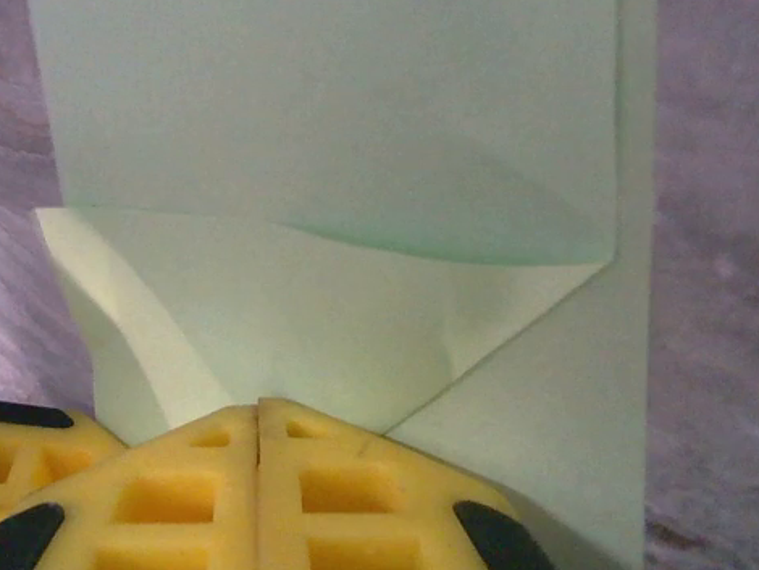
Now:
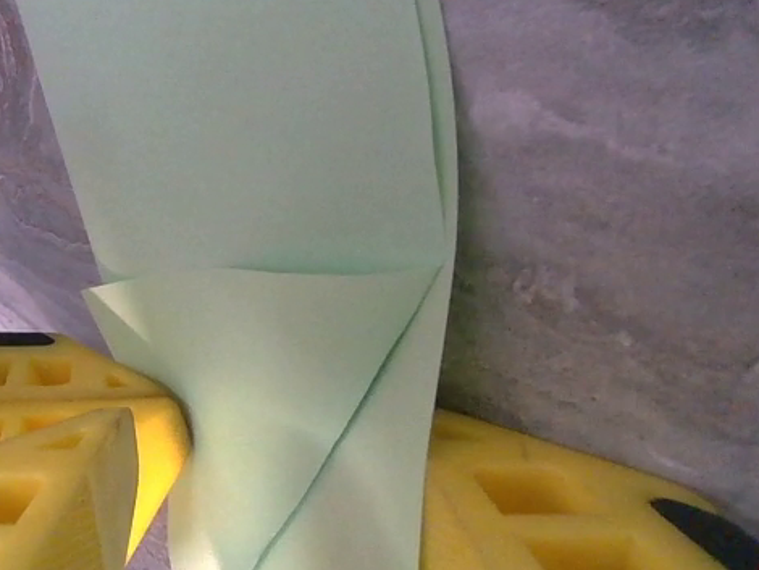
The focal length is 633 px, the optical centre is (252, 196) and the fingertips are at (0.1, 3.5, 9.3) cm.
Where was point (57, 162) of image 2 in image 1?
[7, 53]
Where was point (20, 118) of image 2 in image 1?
out of view
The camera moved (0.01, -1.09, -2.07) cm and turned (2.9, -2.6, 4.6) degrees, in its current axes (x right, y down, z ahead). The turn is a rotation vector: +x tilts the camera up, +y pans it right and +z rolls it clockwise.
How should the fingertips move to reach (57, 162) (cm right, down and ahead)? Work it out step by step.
In image 1: (7, 53)
Lens distortion: small
Without the rotation = (7, 53) rotated by (-2.9, 2.6, -4.6) degrees = (32, 107)
Parallax in y = 107 - 162 = -55 px
Pixels from centre = 107 - 196 = -89 px
Depth = (focal length * move down - pixels from centre * move ahead) / parallax = (633 * (-1.09) - (-89) * (-2.07)) / (-55) = (-689.97 - 184.23) / (-55) = -874.2 / (-55) = 15.9 cm
Right of the camera = (x - centre x) * depth / focal length = (57 - 252) * 15.9 / 633 = -4.9 cm
Down from the camera = (y - centre y) * depth / focal length = (162 - 196) * 15.9 / 633 = -0.9 cm
Offset = (right, down, depth) - fingertips = (-4.9, -0.9, 15.9) - (0.1, 3.5, 9.3) = (-5.0, -4.4, 6.6) cm
If I closed now, would that point be between the fingertips? no
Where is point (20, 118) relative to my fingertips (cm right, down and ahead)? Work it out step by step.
In image 1: out of view, so can't triangulate
Depth by eye ~ 17.2 cm
Right of the camera = (x - centre x) * depth / focal length = (20 - 252) * 17.2 / 633 = -6.3 cm
Down from the camera = (y - centre y) * depth / focal length = (118 - 196) * 17.2 / 633 = -2.1 cm
Offset = (right, down, depth) - fingertips = (-6.3, -2.1, 17.2) - (0.1, 3.5, 9.3) = (-6.4, -5.6, 7.9) cm
If I closed now, would that point be between the fingertips? no
